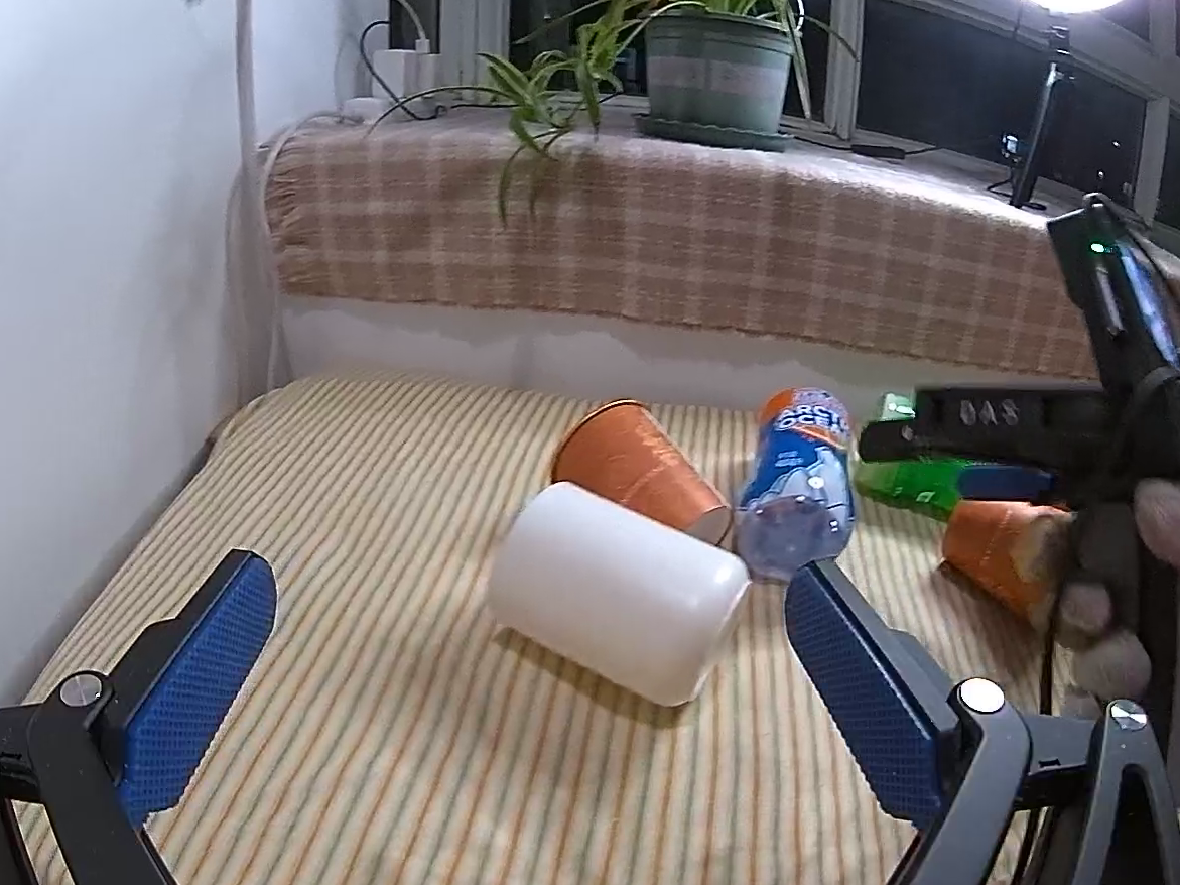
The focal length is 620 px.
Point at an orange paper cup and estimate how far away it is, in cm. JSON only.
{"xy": [620, 455], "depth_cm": 31.4}
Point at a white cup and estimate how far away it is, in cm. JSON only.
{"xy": [609, 587], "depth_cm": 22.9}
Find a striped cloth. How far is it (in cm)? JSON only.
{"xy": [423, 805], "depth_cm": 19.6}
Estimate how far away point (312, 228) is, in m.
0.474
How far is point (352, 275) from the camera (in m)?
0.488
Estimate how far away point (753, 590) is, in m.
0.301
